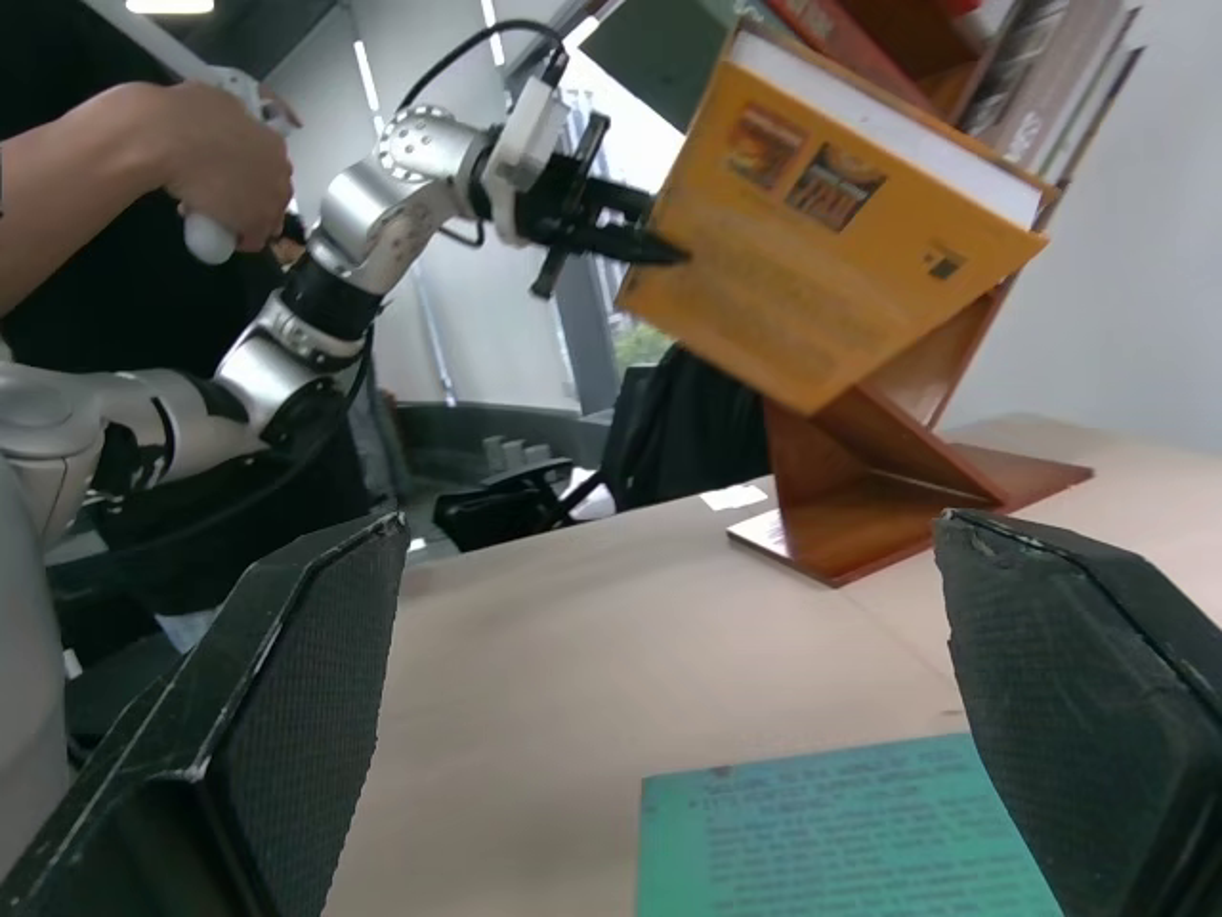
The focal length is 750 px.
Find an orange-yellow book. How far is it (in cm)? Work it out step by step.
Position in the image: (837, 218)
Opposite edges: (677, 160), (952, 314)
Span in the image = √((952 - 677)² + (314 - 160)²) = 315 px
Physical span ≈ 17.1 cm
Distance from the camera = focal length · physical span / span in the image = 750 · 17.1 / 315 = 40.7 cm
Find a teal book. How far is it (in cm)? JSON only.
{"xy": [898, 830], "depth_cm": 30.0}
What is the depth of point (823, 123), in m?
0.34
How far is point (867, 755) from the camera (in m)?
0.34
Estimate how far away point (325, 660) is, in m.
0.07
